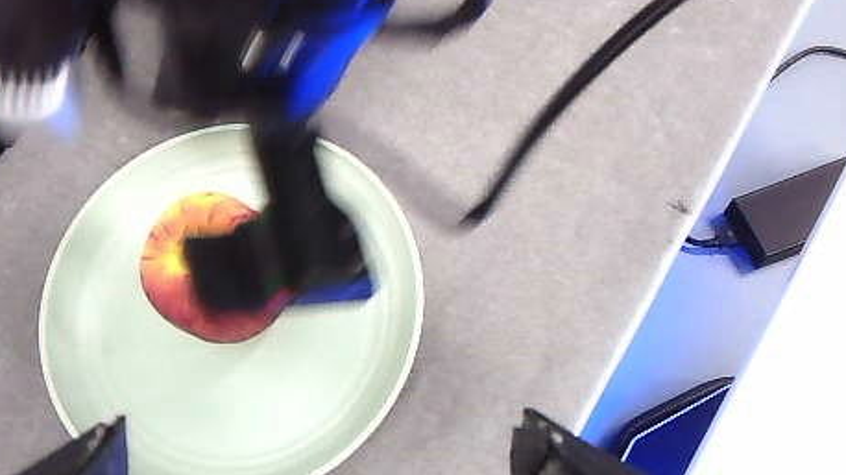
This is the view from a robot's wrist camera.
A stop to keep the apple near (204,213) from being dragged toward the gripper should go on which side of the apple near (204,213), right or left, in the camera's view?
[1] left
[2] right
[2] right
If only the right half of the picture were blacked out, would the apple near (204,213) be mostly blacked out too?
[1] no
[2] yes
[1] no
